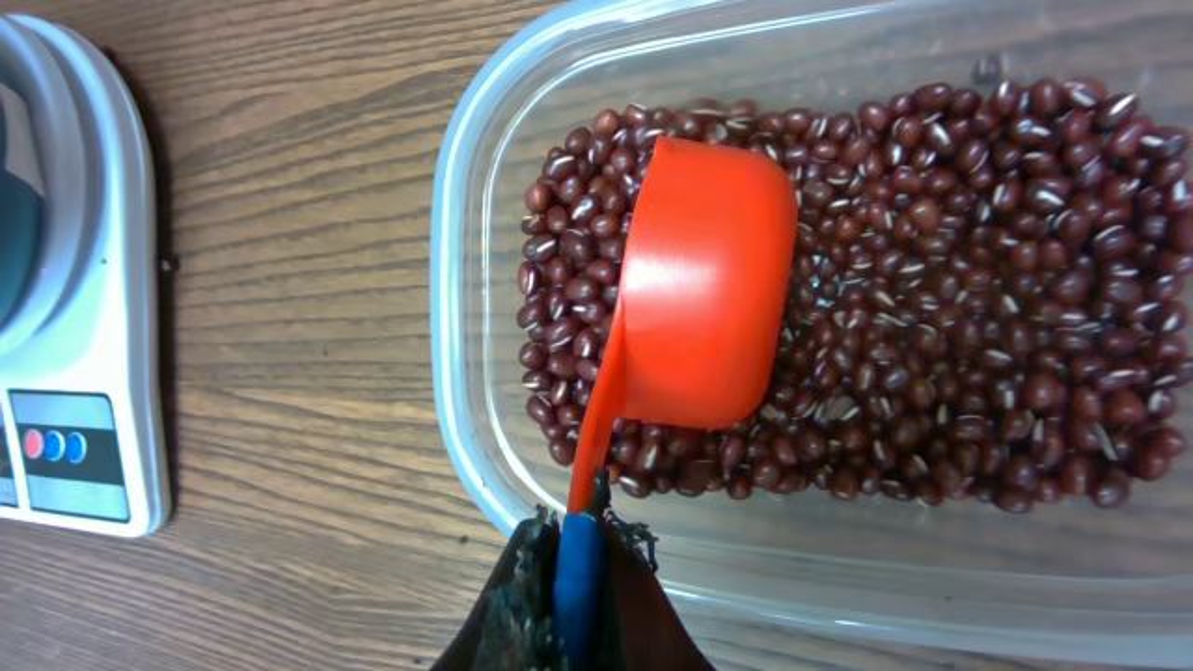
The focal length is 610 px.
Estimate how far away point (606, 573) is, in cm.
7.5
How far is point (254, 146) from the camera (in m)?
0.24
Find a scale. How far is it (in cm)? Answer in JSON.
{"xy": [84, 478], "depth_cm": 25.3}
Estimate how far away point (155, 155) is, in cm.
26.0
